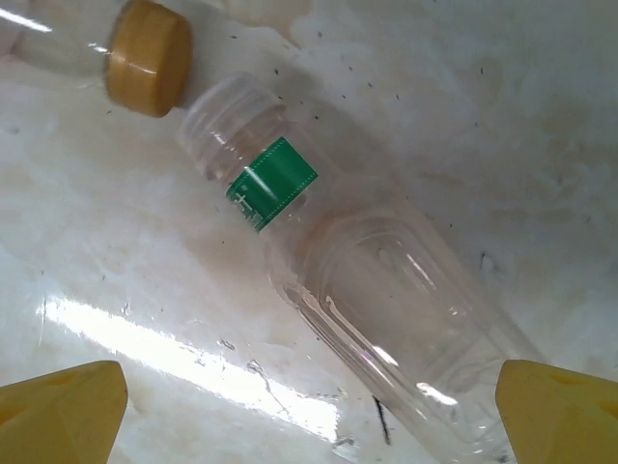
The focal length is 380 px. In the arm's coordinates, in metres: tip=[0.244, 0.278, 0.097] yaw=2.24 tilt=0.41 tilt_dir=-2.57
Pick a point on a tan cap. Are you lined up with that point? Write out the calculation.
Tan cap: at (148, 58)
Going straight down, the gripper lands at: (302, 303)
Error right in the picture ≈ -0.055 m
Error up in the picture ≈ 0.095 m
Picture right, in the arm's axes = (cos(yaw), sin(yaw)) = (cos(2.24), sin(2.24)) = (-0.620, 0.784)
Picture up, in the arm's axes = (-sin(yaw), cos(yaw)) = (-0.784, -0.620)
Move = error right × picture right + error up × picture up = -0.055 × (-0.620, 0.784) + 0.095 × (-0.784, -0.620) = (-0.040, -0.102) m
Goal = tip + move = (0.244, 0.278) + (-0.040, -0.102) = (0.204, 0.176) m
Length of the move = √((-0.040)² + (-0.102)²) = 0.110 m
Lined up (within 0.02 m)? 0.110 ≥ 0.02, so no
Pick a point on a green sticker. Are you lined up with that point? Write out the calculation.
Green sticker: at (272, 183)
Going straight down, the gripper lands at: (302, 303)
Error right in the picture ≈ -0.010 m
Error up in the picture ≈ 0.051 m
Picture right, in the arm's axes = (cos(yaw), sin(yaw)) = (cos(2.24), sin(2.24)) = (-0.620, 0.784)
Picture up, in the arm's axes = (-sin(yaw), cos(yaw)) = (-0.784, -0.620)
Move = error right × picture right + error up × picture up = -0.010 × (-0.620, 0.784) + 0.051 × (-0.784, -0.620) = (-0.034, -0.039) m
Goal = tip + move = (0.244, 0.278) + (-0.034, -0.039) = (0.210, 0.239) m
Length of the move = √((-0.034)² + (-0.039)²) = 0.052 m
Lined up (within 0.02 m)? 0.052 ≥ 0.02, so no
